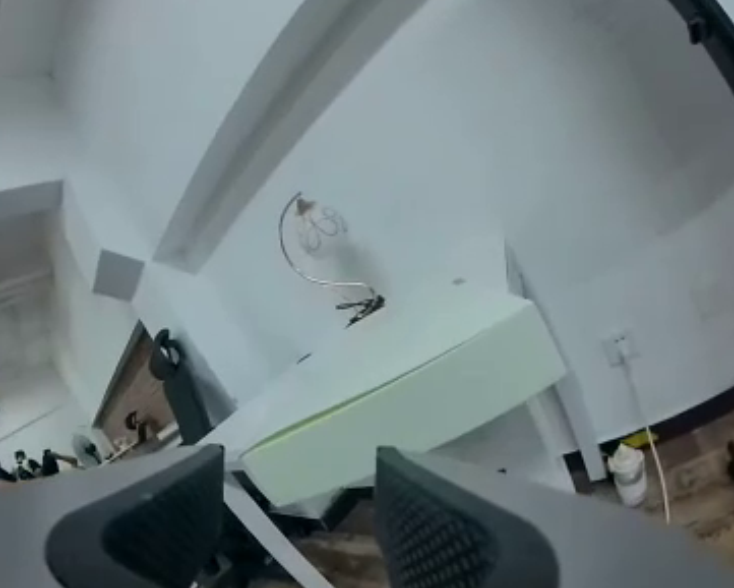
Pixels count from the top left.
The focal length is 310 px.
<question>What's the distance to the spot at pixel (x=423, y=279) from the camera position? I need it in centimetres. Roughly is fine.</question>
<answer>87 cm</answer>
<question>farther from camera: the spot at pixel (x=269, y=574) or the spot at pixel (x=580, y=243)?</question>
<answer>The spot at pixel (x=269, y=574)</answer>
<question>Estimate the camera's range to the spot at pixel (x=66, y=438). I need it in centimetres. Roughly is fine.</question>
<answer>348 cm</answer>
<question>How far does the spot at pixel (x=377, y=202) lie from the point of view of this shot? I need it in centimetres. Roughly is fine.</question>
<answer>84 cm</answer>
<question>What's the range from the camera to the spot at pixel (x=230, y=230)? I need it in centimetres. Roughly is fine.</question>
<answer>109 cm</answer>
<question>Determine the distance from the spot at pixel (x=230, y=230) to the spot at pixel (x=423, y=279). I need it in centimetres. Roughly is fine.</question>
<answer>74 cm</answer>
